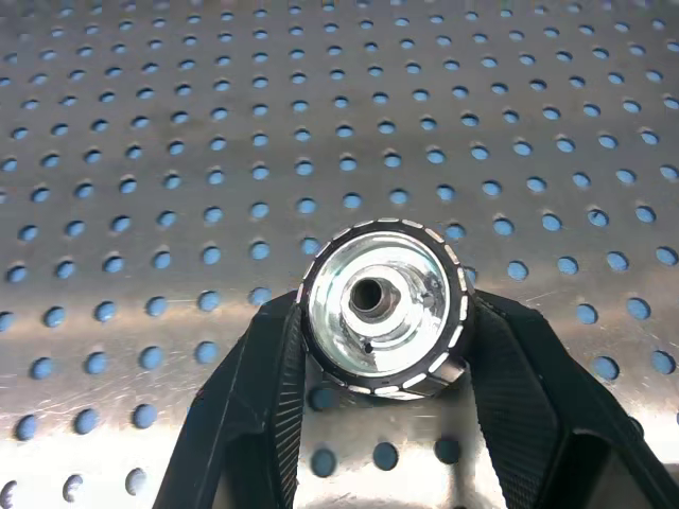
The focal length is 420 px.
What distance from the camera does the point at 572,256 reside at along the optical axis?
135mm

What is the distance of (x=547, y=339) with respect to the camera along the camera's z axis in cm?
7.2

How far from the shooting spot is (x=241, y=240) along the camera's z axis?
5.55 inches

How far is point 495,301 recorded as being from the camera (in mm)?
87

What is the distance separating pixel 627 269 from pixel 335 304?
99 millimetres

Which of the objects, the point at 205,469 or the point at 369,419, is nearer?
the point at 205,469

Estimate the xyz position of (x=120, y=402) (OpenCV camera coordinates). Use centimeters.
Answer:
(-6.0, 4.3, 11.8)

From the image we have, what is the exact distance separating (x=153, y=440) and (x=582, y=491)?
3.99 inches

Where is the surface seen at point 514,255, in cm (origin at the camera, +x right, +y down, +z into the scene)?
(5.8, 0.1, 13.5)

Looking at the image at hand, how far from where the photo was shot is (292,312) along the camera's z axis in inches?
3.51

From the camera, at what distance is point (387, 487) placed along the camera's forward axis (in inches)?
4.15

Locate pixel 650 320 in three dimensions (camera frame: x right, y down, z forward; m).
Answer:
(0.095, 0.021, 0.124)

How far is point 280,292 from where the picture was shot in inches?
5.17

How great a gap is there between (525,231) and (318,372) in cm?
8.2

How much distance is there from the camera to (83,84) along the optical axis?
7.30 inches

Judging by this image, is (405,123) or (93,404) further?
(405,123)

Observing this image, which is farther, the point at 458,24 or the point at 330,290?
the point at 458,24

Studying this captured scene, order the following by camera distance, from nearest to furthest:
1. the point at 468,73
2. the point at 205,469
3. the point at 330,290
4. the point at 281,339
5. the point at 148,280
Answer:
the point at 205,469 → the point at 281,339 → the point at 330,290 → the point at 148,280 → the point at 468,73

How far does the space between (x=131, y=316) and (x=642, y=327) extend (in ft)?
0.508

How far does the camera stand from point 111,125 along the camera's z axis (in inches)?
6.78

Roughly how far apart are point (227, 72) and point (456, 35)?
10.4 cm

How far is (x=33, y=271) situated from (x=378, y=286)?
119 mm

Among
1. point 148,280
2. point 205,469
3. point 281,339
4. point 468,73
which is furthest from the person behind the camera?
point 468,73
